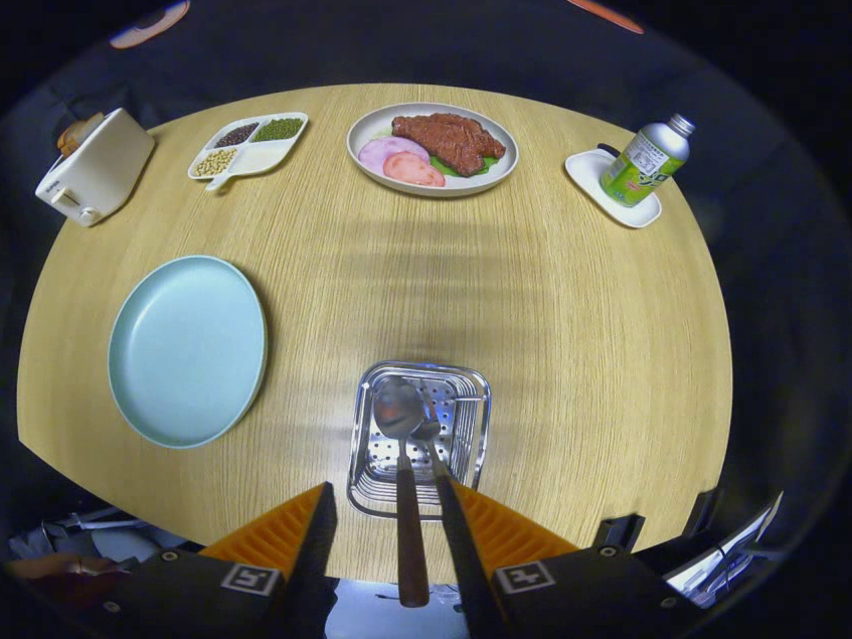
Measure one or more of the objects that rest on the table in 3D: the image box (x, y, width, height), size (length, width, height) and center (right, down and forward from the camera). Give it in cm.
- light blue plate: [109, 256, 158, 193]; [21.6, 20.0, 1.9]; [-24.2, 2.4, 25.3] cm

